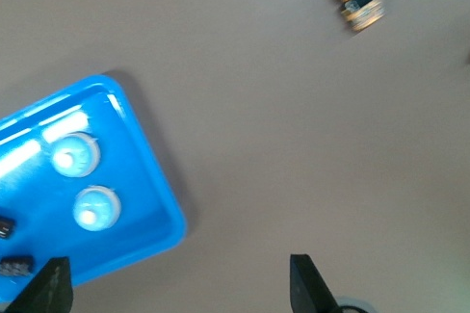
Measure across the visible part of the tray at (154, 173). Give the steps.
Actual span ≈ 26.1 cm
Edges: (13, 114), (93, 278)
Apparent span = √((93 − 13)² + (278 − 114)²) = 182 px
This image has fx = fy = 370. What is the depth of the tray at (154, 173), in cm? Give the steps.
Distance from the camera = focal length × actual span ÷ apparent span = 370 × 26.1 ÷ 182 = 53.1 cm
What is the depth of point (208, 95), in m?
0.52
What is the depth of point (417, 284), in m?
0.54
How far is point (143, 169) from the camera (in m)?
0.54
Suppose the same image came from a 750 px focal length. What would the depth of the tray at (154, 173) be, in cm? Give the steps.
Distance from the camera = focal length × actual span ÷ apparent span = 750 × 26.1 ÷ 182 = 107.6 cm
